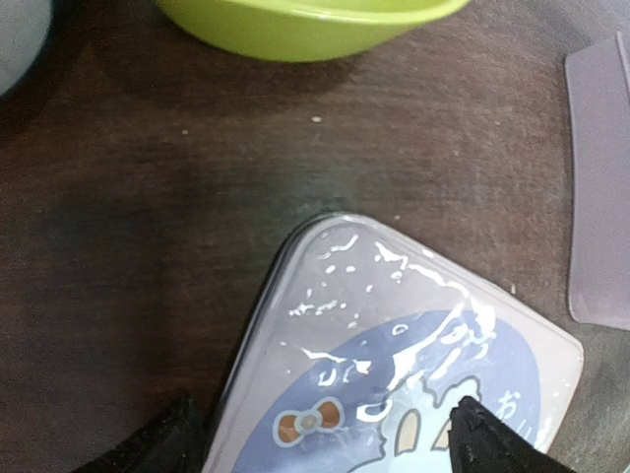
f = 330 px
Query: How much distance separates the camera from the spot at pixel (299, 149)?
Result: 10.6 centimetres
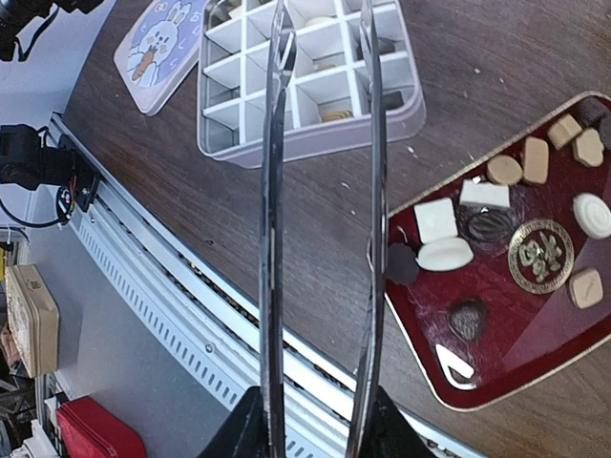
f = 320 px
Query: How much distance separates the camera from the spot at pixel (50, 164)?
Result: 38.3 centimetres
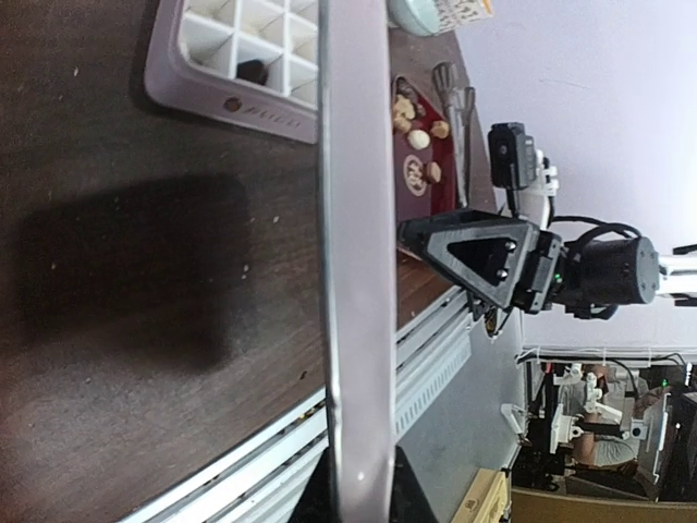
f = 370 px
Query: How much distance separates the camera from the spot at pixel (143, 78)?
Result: 20.4 centimetres
